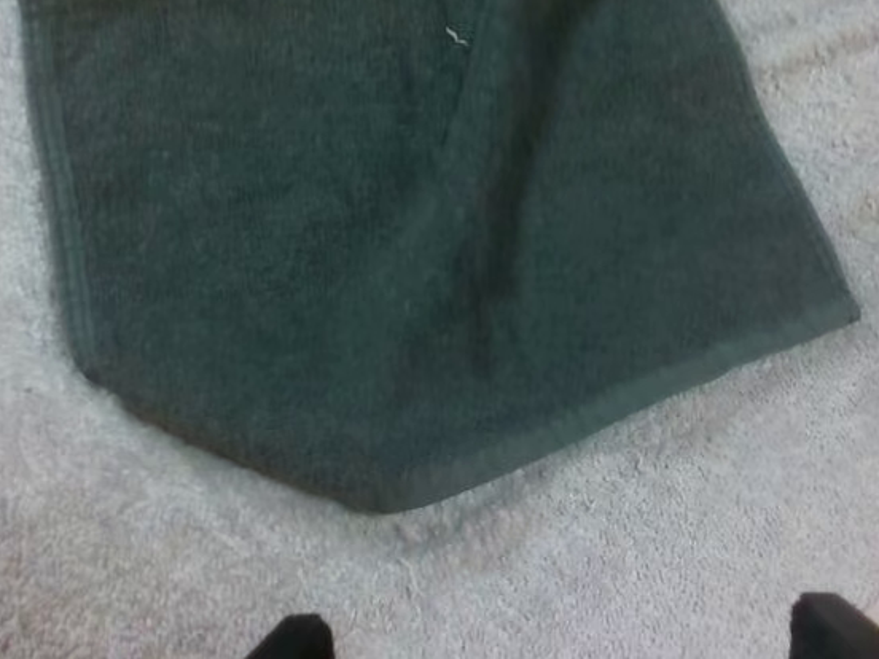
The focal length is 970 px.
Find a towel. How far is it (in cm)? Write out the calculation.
Location: (421, 198)
Endpoints: (51, 228), (759, 105)
Size in the image = √((759 − 51)² + (228 − 105)²) = 719 px
Actual size ≈ 24.5 cm
Depth = focal length × actual size / size in the image = 970 × 24.5 / 719 = 33.1 cm
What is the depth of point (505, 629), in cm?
29.8
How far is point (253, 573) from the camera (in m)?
0.284
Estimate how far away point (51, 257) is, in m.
0.287
